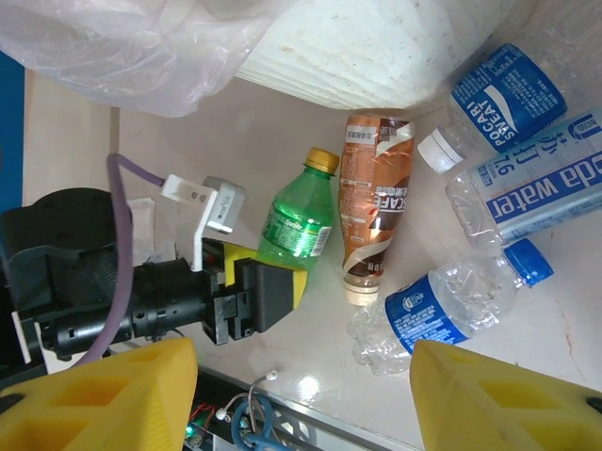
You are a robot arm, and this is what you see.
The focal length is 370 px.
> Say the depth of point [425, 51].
Roughly 22.2 centimetres
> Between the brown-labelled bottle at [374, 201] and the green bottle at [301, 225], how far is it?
Roughly 7.0 centimetres
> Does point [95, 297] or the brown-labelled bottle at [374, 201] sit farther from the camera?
The brown-labelled bottle at [374, 201]
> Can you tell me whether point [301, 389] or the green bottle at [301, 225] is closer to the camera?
The green bottle at [301, 225]
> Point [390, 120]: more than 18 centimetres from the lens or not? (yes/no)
Yes
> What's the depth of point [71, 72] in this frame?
Roughly 14.7 centimetres
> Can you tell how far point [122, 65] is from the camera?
Roughly 14.5 centimetres
